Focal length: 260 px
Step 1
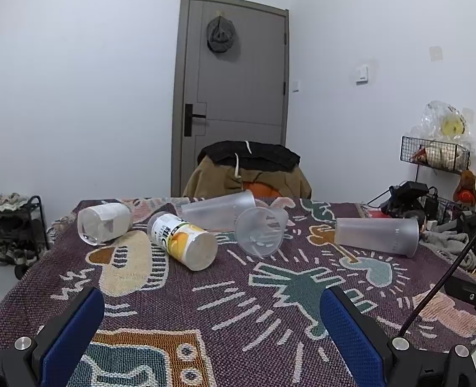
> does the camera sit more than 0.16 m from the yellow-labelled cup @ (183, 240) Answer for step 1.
yes
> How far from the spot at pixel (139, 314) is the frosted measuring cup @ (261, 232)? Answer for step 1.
0.246 m
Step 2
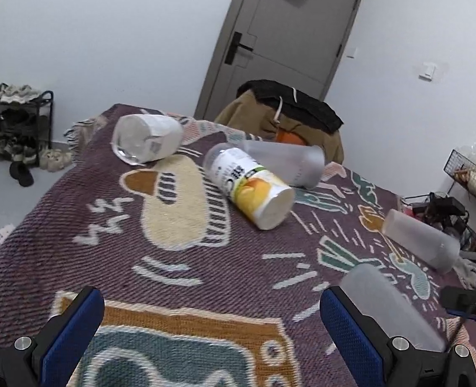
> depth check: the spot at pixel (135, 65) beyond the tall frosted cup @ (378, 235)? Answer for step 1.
yes
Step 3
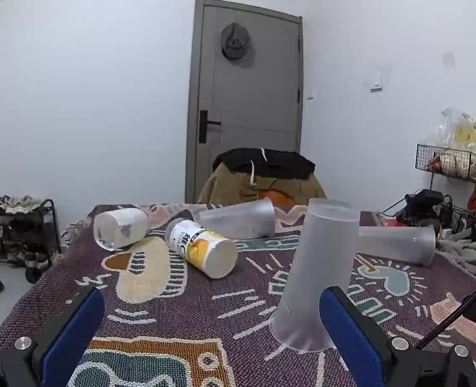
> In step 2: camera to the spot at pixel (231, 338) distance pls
0.173 m
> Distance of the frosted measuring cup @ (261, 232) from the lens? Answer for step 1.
0.438 m
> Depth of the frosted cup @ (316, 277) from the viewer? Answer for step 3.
0.227 m
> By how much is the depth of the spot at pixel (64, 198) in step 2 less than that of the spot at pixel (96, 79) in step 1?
1.287 m
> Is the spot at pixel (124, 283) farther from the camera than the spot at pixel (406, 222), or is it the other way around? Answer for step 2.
the spot at pixel (406, 222)
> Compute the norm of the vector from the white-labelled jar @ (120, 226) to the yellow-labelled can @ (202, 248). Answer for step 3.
0.154 m
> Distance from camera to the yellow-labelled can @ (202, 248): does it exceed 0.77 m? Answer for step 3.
no
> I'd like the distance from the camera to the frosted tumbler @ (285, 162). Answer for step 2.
0.451 m
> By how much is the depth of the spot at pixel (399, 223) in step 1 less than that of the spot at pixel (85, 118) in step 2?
1.050 m
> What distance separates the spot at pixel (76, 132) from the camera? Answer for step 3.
1.531 m
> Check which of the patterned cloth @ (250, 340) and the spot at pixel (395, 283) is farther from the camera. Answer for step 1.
the spot at pixel (395, 283)
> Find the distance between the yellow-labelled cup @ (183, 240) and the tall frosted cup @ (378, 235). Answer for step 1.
0.391 m
